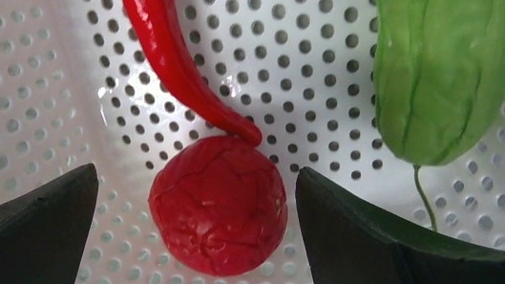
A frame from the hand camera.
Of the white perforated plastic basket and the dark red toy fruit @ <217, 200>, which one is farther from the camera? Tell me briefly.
The white perforated plastic basket is the more distant one.
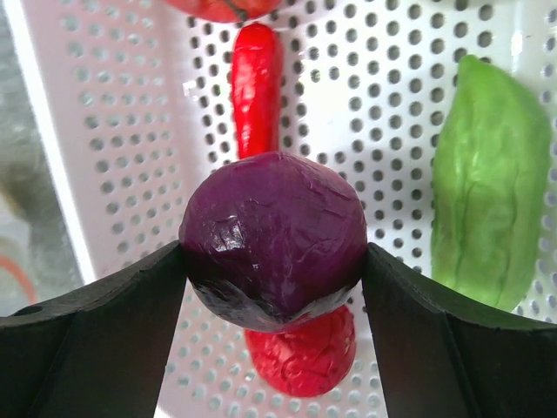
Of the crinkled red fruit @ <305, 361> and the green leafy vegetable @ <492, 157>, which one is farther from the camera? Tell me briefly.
The crinkled red fruit is the more distant one.
